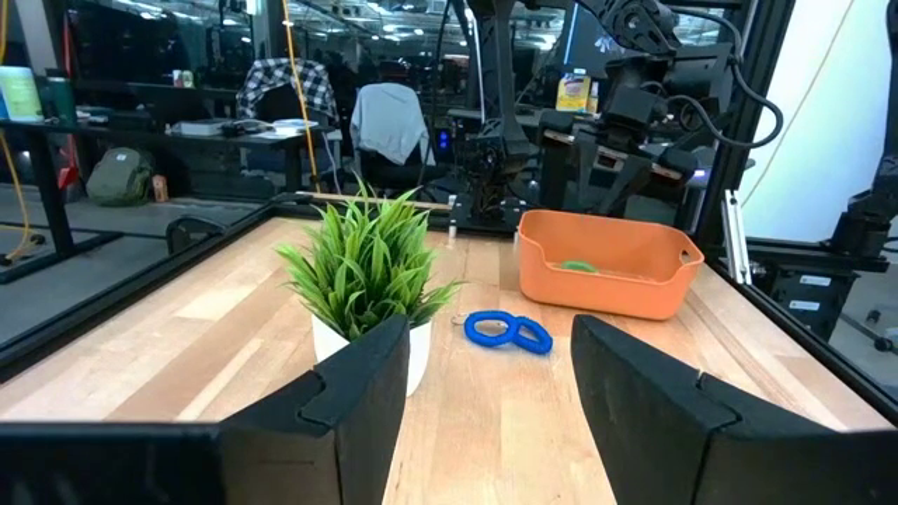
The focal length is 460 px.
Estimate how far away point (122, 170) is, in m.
2.60
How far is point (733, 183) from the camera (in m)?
0.68
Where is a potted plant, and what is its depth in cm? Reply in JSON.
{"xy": [359, 274], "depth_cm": 29.3}
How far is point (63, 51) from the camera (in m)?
2.50
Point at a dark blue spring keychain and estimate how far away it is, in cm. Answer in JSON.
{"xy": [538, 344], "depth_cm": 44.5}
